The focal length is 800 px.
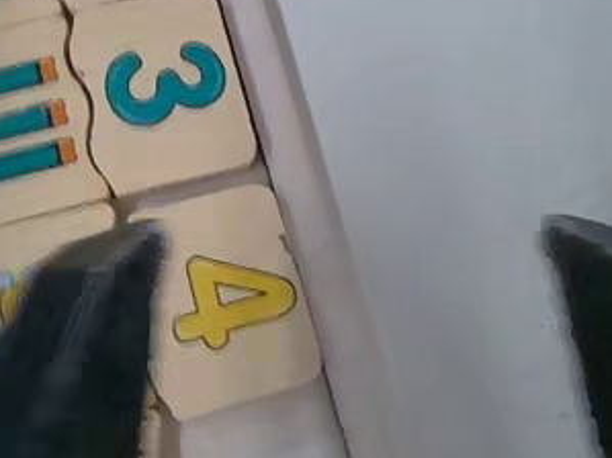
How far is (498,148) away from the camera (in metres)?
0.15

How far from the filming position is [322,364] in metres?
0.14

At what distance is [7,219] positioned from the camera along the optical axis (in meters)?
0.13

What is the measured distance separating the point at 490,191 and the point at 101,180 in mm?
70

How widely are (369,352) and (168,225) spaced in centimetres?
4.1

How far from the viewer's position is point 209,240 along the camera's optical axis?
0.14 m

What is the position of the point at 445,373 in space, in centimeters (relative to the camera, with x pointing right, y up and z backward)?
(2.4, -2.5, -13.9)

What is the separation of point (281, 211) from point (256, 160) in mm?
10

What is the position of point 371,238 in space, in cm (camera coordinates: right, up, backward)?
(1.2, -0.2, -14.2)

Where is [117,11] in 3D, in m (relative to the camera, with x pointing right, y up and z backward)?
(-0.034, 0.039, -0.142)

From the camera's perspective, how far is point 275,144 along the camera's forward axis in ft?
0.47

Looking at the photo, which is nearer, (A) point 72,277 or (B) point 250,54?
(A) point 72,277

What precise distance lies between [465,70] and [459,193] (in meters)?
0.02

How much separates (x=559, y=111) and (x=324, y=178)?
4.7 centimetres

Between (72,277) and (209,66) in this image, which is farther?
(209,66)

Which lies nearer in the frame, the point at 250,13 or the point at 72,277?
the point at 72,277

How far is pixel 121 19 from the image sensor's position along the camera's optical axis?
14.1cm

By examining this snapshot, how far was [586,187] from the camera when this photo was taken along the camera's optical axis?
0.486ft

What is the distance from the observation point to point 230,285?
0.14 metres

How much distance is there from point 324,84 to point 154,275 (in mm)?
55

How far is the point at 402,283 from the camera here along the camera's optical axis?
0.464ft
